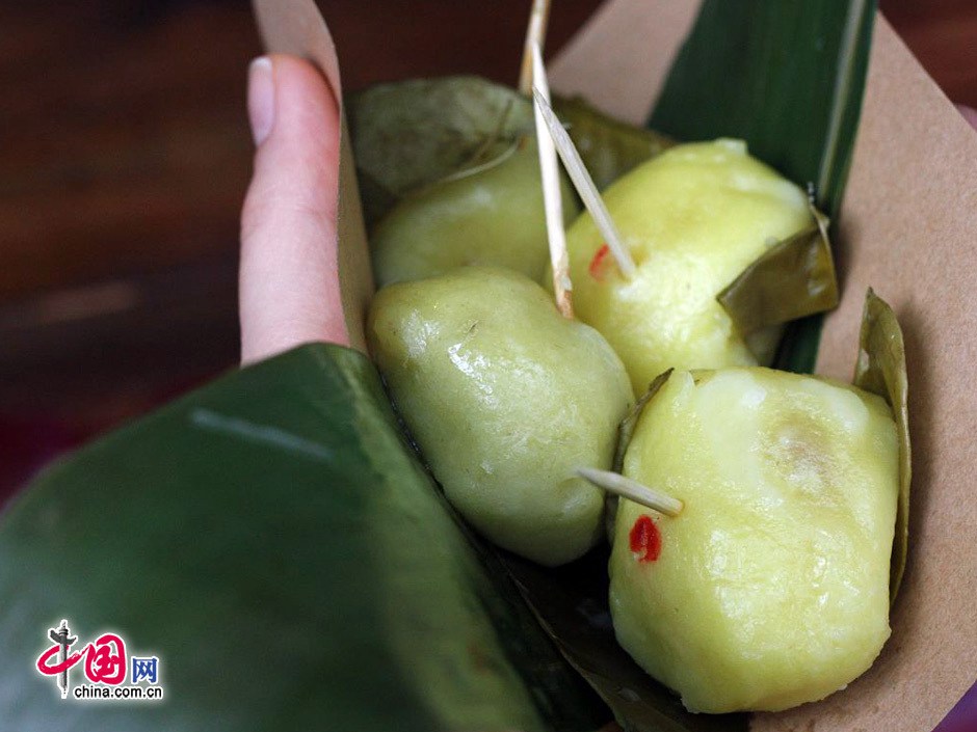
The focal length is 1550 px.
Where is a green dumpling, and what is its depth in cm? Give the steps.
Pixel: (757, 539)
Opposite edges: (729, 710), (785, 374)
Apparent span = √((785 - 729)² + (710 - 374)²) = 341 px
Real span ≈ 4.7 cm
Distance = focal length × real span / apparent span = 1550 × 4.7 / 341 = 21.4 cm
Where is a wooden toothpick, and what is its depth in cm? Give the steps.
Pixel: (551, 194)
Opposite edges: (534, 43), (565, 317)
Apparent span = √((565 - 534)² + (317 - 43)²) = 276 px
Real span ≈ 4.3 cm
Distance = focal length × real span / apparent span = 1550 × 4.3 / 276 = 24.1 cm
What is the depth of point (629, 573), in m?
0.220
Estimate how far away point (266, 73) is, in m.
0.261
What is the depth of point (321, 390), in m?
0.194
